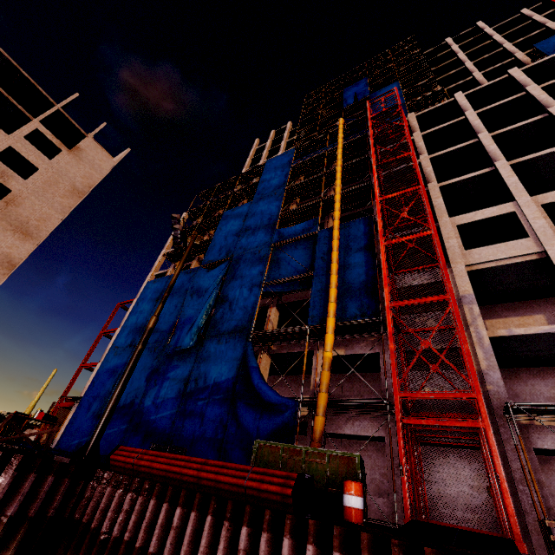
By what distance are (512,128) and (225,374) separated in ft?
86.3

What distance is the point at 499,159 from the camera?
60.7 feet

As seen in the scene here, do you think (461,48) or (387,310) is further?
(461,48)

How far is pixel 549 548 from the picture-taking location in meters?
6.64

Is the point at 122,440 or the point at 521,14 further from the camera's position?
the point at 521,14

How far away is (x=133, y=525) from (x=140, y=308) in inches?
891

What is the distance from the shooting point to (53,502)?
26.1 ft

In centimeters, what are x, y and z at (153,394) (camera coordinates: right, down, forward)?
(-836, 789, 1877)

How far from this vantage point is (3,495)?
713cm

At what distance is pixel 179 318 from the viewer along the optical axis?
22.1m

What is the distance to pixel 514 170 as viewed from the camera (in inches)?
726

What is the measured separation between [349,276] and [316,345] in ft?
15.1

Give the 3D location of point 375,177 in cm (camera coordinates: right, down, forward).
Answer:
(682, -694, 1922)

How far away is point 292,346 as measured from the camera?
22.8 metres

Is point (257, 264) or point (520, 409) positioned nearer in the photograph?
point (520, 409)

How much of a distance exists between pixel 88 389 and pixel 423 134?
36.5m

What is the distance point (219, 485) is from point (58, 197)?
36703 millimetres

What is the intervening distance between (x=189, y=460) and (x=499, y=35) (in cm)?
6049

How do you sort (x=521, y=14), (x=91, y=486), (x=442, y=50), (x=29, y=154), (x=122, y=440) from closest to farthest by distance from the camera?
(x=91, y=486), (x=122, y=440), (x=29, y=154), (x=521, y=14), (x=442, y=50)

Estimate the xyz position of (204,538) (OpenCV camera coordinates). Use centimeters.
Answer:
(-160, 570, 607)

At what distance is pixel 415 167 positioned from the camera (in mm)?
17828

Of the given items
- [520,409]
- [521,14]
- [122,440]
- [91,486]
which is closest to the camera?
[91,486]

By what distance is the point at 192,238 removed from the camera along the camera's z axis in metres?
16.0
